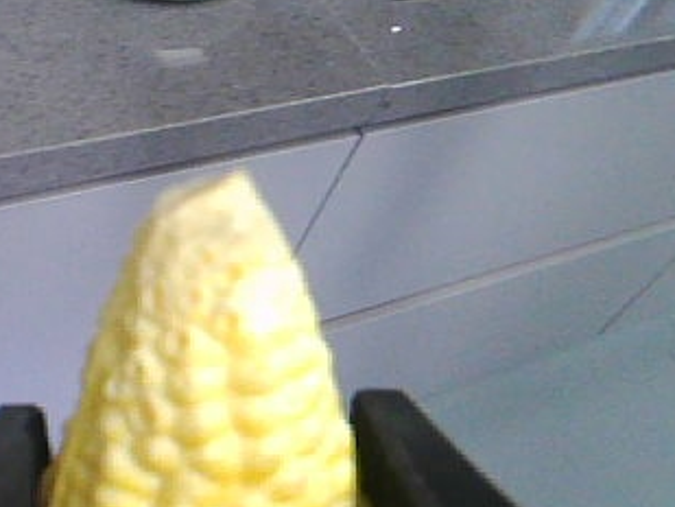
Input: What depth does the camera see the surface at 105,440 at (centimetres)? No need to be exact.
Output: 10 cm
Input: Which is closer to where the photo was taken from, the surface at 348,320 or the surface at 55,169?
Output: the surface at 55,169
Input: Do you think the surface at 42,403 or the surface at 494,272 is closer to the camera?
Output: the surface at 42,403
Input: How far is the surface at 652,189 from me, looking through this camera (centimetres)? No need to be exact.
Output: 135 cm
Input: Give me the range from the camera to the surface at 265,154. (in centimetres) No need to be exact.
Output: 81 cm
